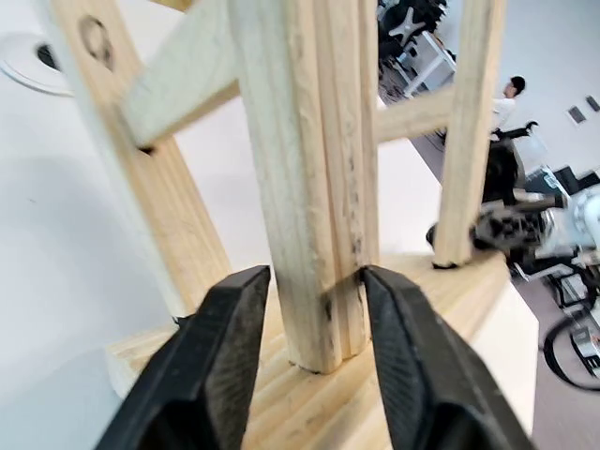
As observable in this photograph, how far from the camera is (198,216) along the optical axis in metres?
0.158

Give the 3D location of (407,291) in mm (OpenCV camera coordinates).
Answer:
(26, 12, 74)

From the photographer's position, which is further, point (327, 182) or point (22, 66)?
point (22, 66)

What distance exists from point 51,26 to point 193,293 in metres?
0.138

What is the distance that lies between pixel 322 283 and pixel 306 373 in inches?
1.57

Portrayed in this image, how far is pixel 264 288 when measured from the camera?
8.9cm

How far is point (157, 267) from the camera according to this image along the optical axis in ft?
0.474

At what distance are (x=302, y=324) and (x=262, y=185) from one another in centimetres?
5.1

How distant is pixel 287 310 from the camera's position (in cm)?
10.3

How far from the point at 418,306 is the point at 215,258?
11.8 cm

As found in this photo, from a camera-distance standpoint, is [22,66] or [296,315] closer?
[296,315]

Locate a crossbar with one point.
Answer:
(173,89)

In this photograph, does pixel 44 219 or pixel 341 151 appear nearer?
pixel 341 151

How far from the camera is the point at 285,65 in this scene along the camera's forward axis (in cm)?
7.9

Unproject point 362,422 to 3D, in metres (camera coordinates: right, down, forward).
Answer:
(0.017, 0.056, 0.090)

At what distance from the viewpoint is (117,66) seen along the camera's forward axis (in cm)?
13.9

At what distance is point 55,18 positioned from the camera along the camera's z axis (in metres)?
0.125

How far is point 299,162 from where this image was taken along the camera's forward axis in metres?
0.085
